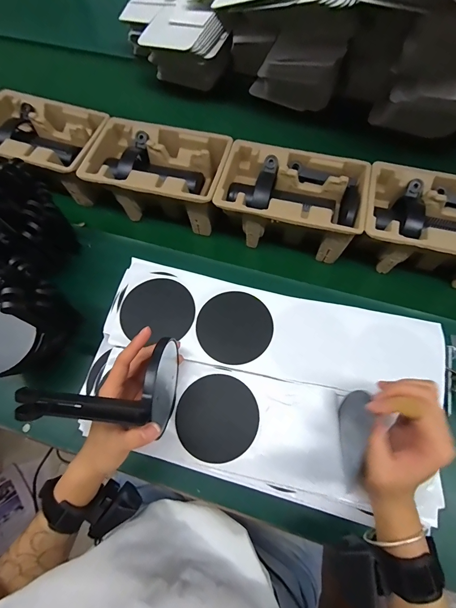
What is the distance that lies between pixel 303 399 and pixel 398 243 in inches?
10.52

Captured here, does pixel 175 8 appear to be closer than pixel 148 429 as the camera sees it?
No

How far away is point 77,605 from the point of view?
23.3 centimetres

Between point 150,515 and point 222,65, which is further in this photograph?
point 222,65

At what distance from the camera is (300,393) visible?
1.210 feet

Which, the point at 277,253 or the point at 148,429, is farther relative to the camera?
the point at 277,253

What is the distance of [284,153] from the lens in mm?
514

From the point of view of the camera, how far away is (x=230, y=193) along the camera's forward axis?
0.522 meters

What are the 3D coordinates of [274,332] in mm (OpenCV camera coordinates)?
(58, 35, 394)

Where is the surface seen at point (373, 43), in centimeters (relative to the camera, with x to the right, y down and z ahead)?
(27.3, -49.0, 59.7)

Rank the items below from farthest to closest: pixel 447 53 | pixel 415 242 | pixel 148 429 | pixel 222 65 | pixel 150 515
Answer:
pixel 222 65 → pixel 447 53 → pixel 415 242 → pixel 150 515 → pixel 148 429

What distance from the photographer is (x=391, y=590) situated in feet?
0.961

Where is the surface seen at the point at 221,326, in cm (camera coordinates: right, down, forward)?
(-0.8, 2.8, 40.3)

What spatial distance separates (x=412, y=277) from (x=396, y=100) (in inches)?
14.18

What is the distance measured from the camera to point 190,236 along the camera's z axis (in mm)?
605

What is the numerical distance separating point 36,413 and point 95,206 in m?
0.459

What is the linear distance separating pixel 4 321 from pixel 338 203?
0.518 meters

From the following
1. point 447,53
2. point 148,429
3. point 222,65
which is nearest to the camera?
point 148,429

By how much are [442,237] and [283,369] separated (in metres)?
0.294

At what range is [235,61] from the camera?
0.729m

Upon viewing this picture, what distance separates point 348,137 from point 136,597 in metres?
0.864

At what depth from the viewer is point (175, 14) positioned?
0.687m

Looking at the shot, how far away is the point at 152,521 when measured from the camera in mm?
376
